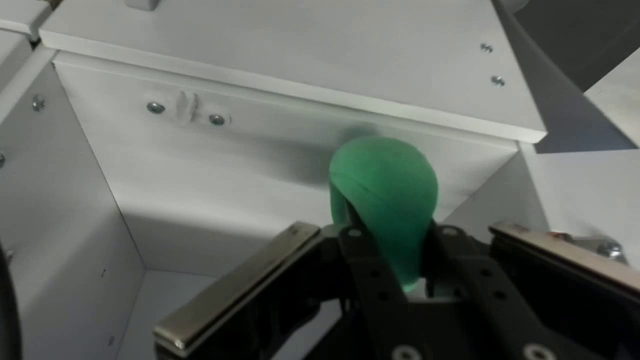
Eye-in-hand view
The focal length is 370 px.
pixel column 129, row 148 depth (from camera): 21.5 centimeters
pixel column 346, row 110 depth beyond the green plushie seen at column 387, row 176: 4.1 centimeters
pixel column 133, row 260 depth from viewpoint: 33.8 centimeters
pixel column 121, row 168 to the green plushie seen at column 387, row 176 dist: 17.7 centimeters
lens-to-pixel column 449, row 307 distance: 9.4 centimeters
